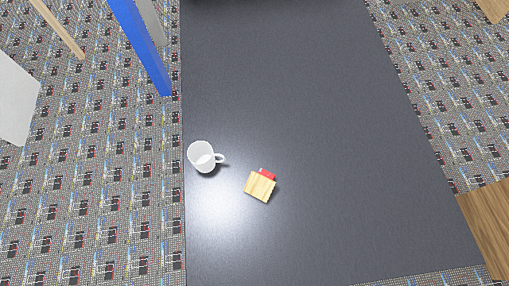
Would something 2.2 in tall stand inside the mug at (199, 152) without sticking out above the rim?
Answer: Yep
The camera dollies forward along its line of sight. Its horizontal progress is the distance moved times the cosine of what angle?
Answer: 65°
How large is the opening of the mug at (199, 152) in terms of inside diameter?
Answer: 3.6 in
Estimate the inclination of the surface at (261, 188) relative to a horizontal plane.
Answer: 29°
